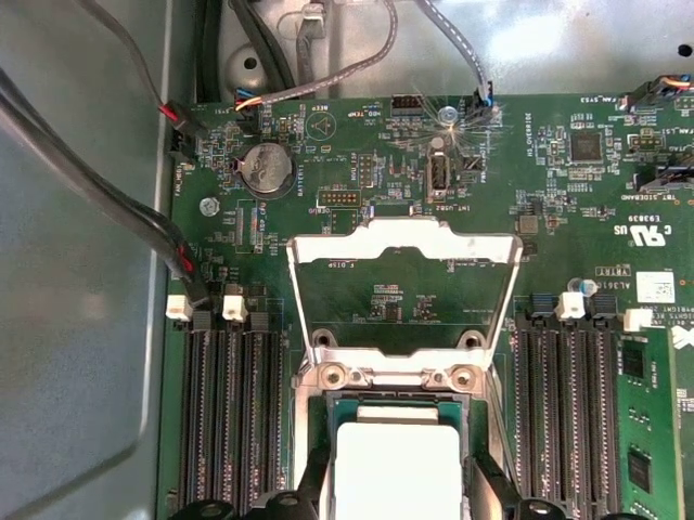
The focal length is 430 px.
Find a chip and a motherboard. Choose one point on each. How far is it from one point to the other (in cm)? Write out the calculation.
Chip: pixel (587, 151), depth ~ 16.0 cm
Motherboard: pixel (581, 176), depth ~ 16.0 cm
Gap in the image plane ~ 1.0 cm
Depth gap = 16.0 - 16.0 = 0.0 cm
Straight-line distance = sqrt(gap in the image plane**2 + depth gap**2) = sqrt(1.0**2 + 0.0**2) = 1.0 cm
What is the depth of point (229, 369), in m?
0.156
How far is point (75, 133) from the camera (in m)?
0.118
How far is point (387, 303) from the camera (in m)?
0.160
